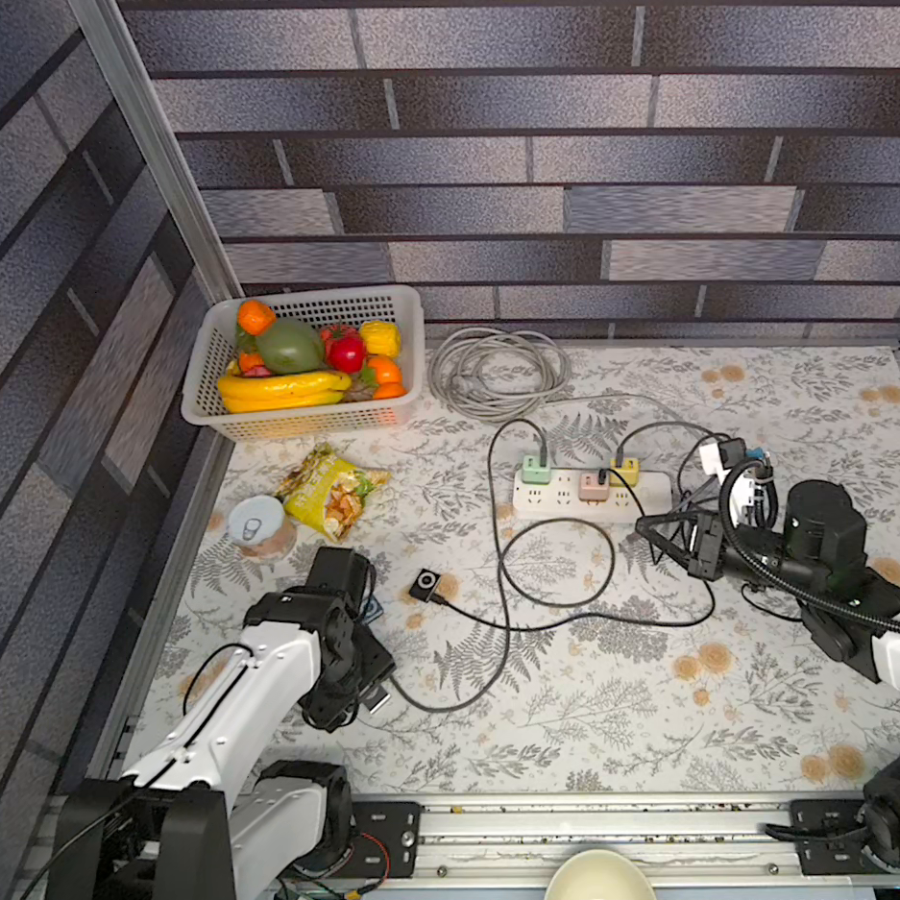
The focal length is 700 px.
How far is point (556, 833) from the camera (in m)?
0.773
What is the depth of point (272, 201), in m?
1.053
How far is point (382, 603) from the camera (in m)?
0.932
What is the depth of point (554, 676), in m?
0.872
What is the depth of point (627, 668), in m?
0.880
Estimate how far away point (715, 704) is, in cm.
84.8
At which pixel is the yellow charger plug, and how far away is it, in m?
(630, 469), 0.983 m
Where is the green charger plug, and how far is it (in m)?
(533, 474), 0.989 m
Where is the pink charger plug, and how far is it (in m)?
(593, 493), 0.987 m
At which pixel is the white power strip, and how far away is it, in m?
(560, 497), 1.002 m
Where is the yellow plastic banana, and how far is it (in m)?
(244, 392), 1.065 m
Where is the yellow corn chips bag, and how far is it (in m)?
(321, 489), 0.993 m
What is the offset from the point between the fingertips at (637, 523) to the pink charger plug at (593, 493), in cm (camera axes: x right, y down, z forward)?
-3.6, -0.8, 21.5
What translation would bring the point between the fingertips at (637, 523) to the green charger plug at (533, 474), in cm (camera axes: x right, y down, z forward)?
-12.0, -3.5, 21.8
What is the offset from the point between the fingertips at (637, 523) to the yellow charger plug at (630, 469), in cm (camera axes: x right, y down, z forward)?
1.7, -4.2, 21.2
